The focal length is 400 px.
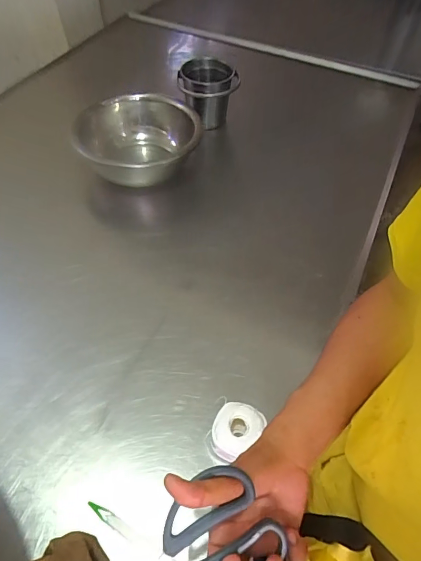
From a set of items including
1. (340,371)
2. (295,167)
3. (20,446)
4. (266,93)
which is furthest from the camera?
(295,167)

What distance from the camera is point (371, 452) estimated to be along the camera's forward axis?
0.37m

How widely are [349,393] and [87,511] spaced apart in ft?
1.27

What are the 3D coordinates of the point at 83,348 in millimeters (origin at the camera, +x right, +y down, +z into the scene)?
(-217, 115, 679)

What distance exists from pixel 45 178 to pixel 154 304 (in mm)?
1118

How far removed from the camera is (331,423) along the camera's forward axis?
413mm

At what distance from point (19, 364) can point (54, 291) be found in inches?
5.74

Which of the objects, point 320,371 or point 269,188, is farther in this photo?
point 269,188

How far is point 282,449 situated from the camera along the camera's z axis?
1.280 feet

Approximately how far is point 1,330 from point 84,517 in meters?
0.34

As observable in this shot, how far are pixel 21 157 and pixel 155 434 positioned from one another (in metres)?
1.25

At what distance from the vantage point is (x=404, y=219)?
40.4 cm

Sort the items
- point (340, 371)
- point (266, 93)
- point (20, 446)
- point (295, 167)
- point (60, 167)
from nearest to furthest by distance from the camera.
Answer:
1. point (340, 371)
2. point (20, 446)
3. point (266, 93)
4. point (60, 167)
5. point (295, 167)

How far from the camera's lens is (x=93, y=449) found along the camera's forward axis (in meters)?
0.59

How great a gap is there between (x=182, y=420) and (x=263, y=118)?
1.13 metres

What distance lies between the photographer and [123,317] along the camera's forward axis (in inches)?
28.30

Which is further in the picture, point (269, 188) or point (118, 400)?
point (269, 188)

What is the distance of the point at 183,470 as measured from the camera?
0.58 meters

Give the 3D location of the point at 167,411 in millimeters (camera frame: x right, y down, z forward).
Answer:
(-67, 205, 623)

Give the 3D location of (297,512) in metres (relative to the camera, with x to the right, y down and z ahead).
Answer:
(0.084, 0.223, 0.383)

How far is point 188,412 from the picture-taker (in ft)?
2.05

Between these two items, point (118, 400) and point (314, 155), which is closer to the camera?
point (118, 400)

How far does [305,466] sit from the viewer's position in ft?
1.28
